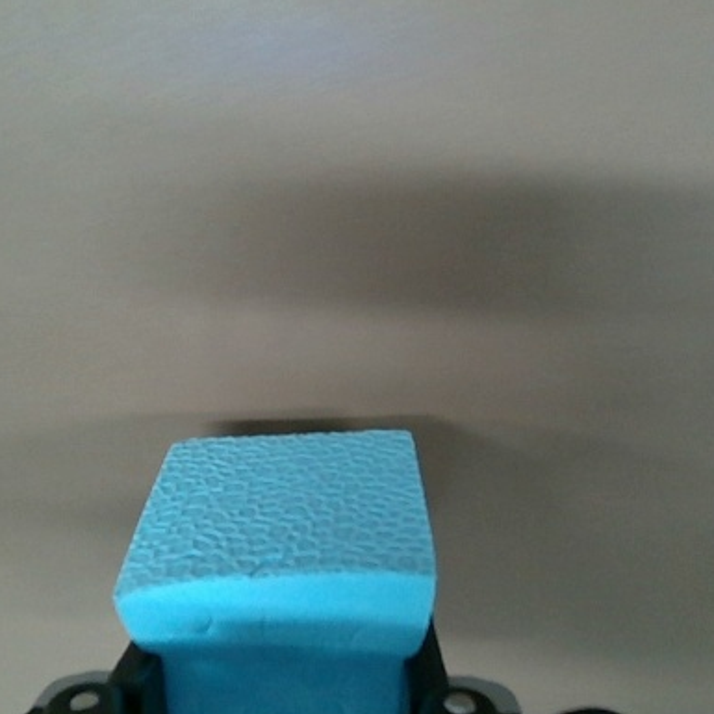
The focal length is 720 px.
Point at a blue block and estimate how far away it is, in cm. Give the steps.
Pixel: (277, 577)
Endpoints: (127, 626), (425, 626)
Apparent size = 425 − 127 = 298 px
Physical size ≈ 5.5 cm
Distance = focal length × physical size ÷ apparent size = 720 × 5.5 ÷ 298 = 13.3 cm
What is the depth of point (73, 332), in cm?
19.5
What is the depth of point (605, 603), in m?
0.224
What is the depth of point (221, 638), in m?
0.131
